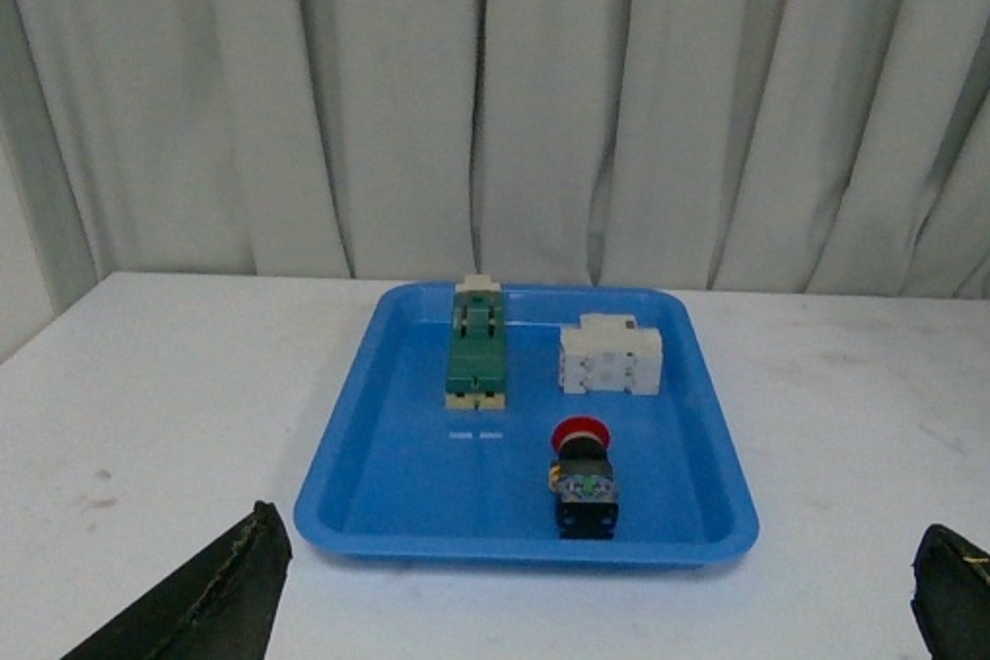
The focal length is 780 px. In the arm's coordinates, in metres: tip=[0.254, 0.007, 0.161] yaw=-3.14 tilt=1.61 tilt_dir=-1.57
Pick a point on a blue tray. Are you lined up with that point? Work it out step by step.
Blue tray: at (413, 479)
Where the gripper would land if it went straight down: below the picture
Offset right in the picture ≈ -0.071 m
Offset up in the picture ≈ 0.333 m
Picture right, in the arm's axes = (cos(yaw), sin(yaw)) = (cos(-3.14), sin(-3.14)) = (-1.000, -0.002)
Picture up, in the arm's axes = (-sin(yaw), cos(yaw)) = (0.002, -1.000)
Move = offset right × picture right + offset up × picture up = -0.071 × (-1.000, -0.002) + 0.333 × (0.002, -1.000) = (0.072, -0.333) m
Goal = tip + move = (0.254, 0.007) + (0.072, -0.333) = (0.326, -0.326) m
Length of the move = √(0.072² + (-0.333)²) = 0.341 m
Lined up (within 0.02 m)? 0.341 ≥ 0.02, so no
